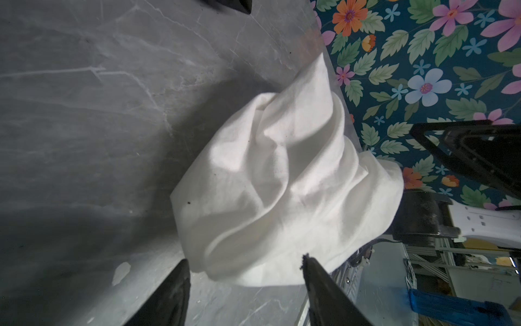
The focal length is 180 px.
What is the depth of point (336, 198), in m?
0.15
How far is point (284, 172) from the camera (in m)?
0.13
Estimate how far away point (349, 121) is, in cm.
54.4
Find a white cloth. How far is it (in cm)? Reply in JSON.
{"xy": [304, 206], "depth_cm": 13.0}
